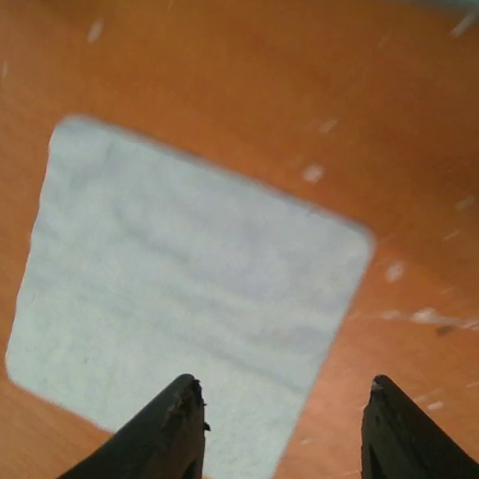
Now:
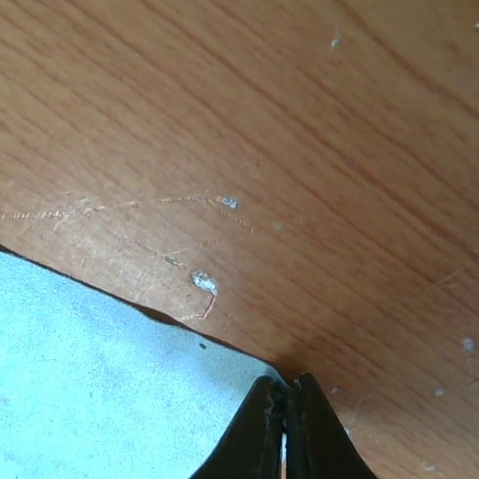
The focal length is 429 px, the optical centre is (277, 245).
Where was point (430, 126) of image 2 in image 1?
[444, 69]
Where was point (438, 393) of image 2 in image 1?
[457, 230]
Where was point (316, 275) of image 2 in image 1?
[383, 158]
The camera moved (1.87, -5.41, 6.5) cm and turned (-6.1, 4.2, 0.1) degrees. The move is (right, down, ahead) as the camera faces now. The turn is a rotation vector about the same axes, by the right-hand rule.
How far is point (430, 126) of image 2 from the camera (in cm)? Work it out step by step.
Same point in image 1: (444, 69)
Lens distortion: small
With the camera's turn undone = (444, 69) rotated by (6.1, -4.2, -0.1) degrees = (416, 18)
Disparity in y = 18 - 126 = -108 px
Pixels from centre = 18 - 245 = -227 px
Depth = (focal length × move down - pixels from centre × move ahead) / disparity = (429 × (-5.41) - (-227) × 6.5) / (-108) = (-2320.89 - (-1475.5)) / (-108) = -845.39 / (-108) = 7.8 cm
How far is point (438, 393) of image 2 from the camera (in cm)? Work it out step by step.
Same point in image 1: (457, 230)
Lens distortion: small
With the camera's turn undone = (457, 230) rotated by (6.1, -4.2, -0.1) degrees = (422, 185)
Disparity in y = 185 - 393 = -208 px
Pixels from centre = 185 - 245 = -60 px
Depth = (focal length × move down - pixels from centre × move ahead) / disparity = (429 × (-5.41) - (-60) × 6.5) / (-208) = (-2320.89 - (-390)) / (-208) = -1930.89 / (-208) = 9.3 cm
